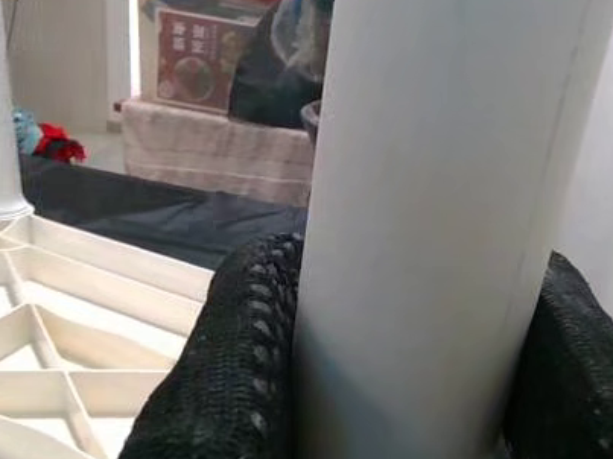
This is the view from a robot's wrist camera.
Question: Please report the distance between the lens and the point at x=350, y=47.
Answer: ~6.5 centimeters

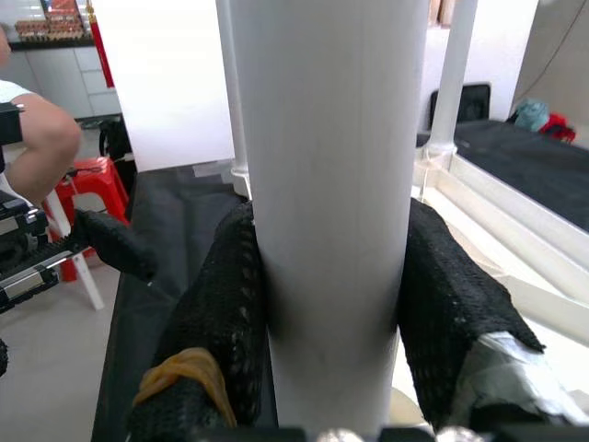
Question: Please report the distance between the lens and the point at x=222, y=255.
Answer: ~7.2 centimeters

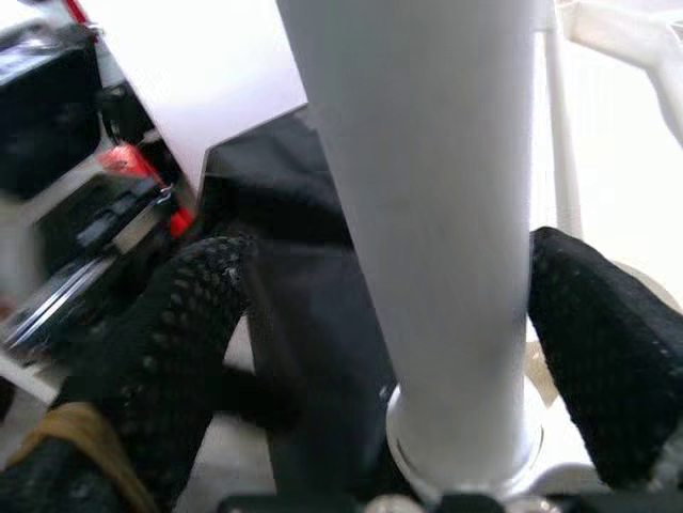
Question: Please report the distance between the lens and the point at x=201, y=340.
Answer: ~7.6 centimeters

